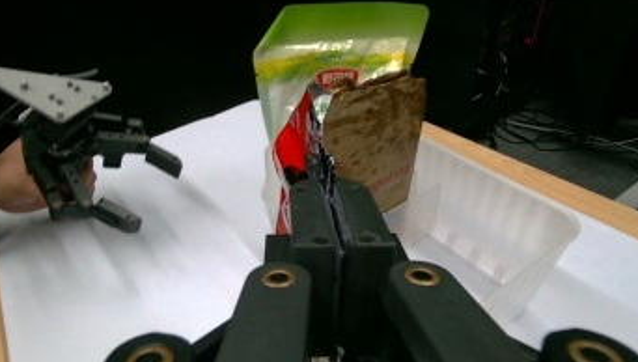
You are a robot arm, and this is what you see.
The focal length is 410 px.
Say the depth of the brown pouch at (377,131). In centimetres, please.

Approximately 28.2 centimetres.

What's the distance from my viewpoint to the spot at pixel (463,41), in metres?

Approximately 1.580 metres.

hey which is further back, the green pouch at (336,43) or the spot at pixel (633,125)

The spot at pixel (633,125).

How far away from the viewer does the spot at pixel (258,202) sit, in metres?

Approximately 0.457 metres.

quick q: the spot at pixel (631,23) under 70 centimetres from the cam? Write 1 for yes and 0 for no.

0

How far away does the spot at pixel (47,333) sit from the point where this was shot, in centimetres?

Approximately 32.3 centimetres.

